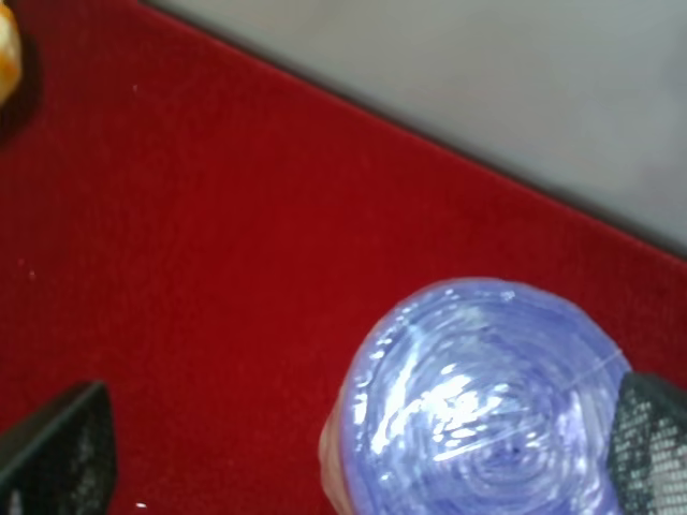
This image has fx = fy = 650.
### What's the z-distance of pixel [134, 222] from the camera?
Its depth is about 25.4 cm.

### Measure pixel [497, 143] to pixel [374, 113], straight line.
5.5 cm

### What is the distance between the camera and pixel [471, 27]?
Estimated at 22.3 cm.

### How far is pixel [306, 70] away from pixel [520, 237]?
11.7 cm or so.

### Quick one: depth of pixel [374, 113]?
Looks like 28.7 cm.

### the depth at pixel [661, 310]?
Looks like 26.0 cm.

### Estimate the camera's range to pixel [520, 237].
I'd say 26.5 cm.

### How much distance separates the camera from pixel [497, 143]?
27.3 cm or so.

